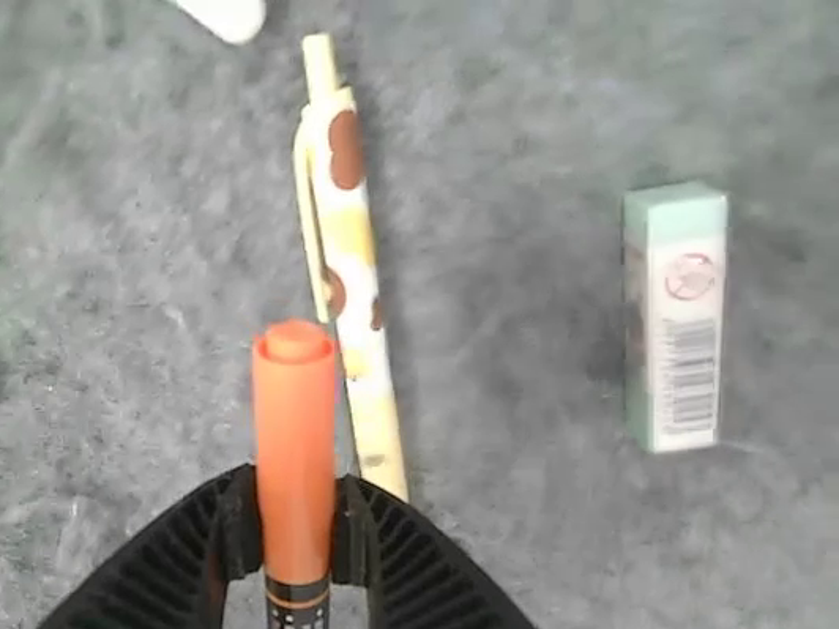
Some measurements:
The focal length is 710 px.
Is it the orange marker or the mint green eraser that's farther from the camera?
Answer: The mint green eraser.
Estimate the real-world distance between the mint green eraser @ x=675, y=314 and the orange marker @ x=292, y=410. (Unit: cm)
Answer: 9 cm.
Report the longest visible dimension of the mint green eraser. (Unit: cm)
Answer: 6 cm.
